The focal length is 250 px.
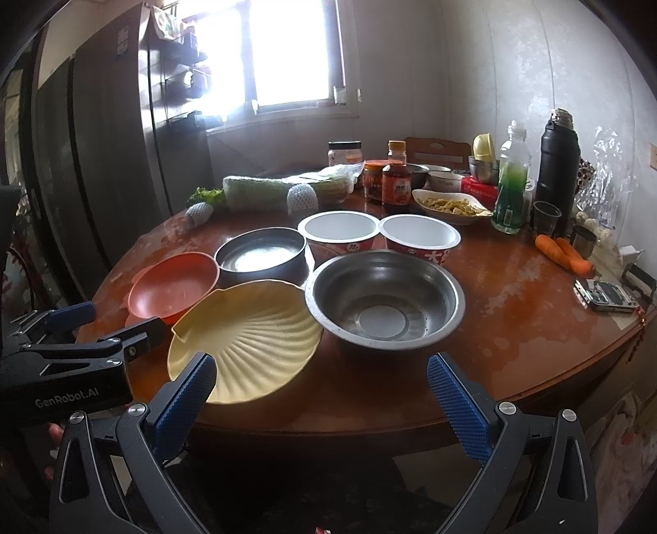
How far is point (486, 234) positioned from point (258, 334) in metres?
0.438

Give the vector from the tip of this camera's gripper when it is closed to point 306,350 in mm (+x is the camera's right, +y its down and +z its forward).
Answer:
(-15, 21, 76)

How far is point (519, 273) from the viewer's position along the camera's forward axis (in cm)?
30.1

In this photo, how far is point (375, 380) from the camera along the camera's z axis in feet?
0.642

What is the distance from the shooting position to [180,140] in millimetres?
947

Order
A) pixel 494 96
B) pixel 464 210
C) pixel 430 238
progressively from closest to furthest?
pixel 430 238 < pixel 464 210 < pixel 494 96

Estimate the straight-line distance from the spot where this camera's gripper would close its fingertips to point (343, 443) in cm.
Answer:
9.1

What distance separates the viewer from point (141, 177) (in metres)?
0.770

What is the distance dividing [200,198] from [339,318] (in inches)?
19.27

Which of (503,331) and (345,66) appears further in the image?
(345,66)

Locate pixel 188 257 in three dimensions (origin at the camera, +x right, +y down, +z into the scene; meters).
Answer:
(-0.204, -0.036, 0.343)

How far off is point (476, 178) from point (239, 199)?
1.856 feet

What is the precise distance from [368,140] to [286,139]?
495 millimetres

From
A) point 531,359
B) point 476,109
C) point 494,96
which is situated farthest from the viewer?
point 476,109

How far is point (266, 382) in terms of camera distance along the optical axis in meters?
0.188

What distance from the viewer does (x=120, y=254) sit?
96.1cm

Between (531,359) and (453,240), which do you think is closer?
(531,359)

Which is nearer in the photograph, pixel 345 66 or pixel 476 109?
pixel 476 109

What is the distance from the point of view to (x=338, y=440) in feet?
0.524

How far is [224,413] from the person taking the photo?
173 mm

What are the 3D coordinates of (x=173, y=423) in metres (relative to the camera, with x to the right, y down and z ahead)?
(-0.052, 0.049, 0.066)

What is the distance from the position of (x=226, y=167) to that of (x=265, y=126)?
0.348 m

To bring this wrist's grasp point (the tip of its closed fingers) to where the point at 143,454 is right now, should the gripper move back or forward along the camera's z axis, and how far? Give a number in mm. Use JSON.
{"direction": "back", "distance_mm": 87}

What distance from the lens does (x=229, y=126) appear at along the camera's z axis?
1.249m

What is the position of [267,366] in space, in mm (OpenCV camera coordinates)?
(-49, 73, 205)

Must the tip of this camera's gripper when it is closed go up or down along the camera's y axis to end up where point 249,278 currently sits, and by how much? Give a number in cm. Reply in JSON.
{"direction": "up", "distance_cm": 3.9}
